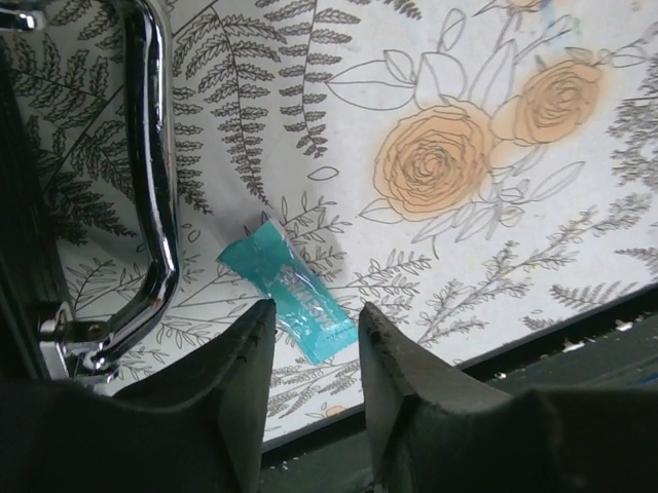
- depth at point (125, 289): 5.9in
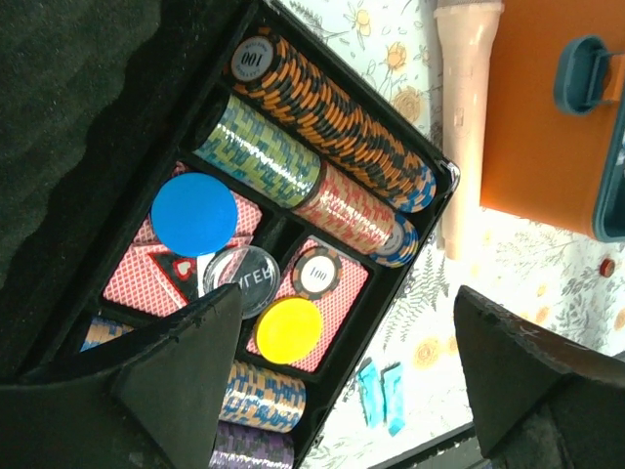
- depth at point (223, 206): 10.3in
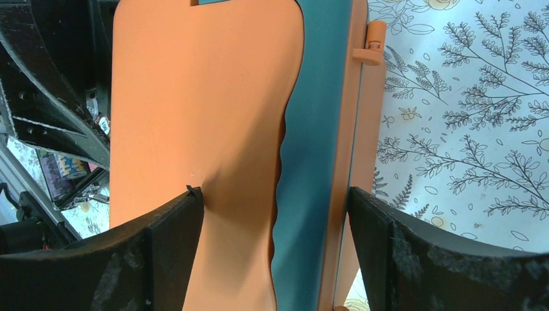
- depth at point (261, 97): 4.9in
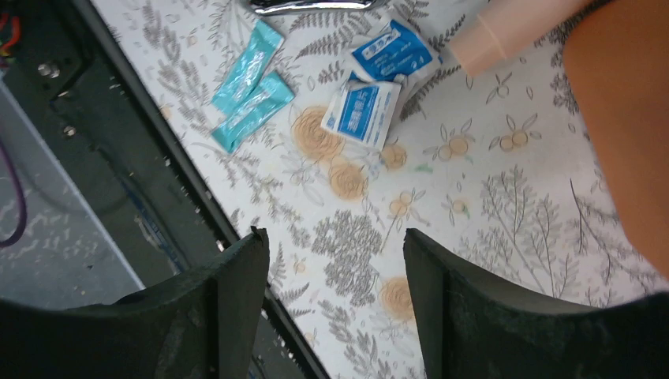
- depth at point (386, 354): 11.7in
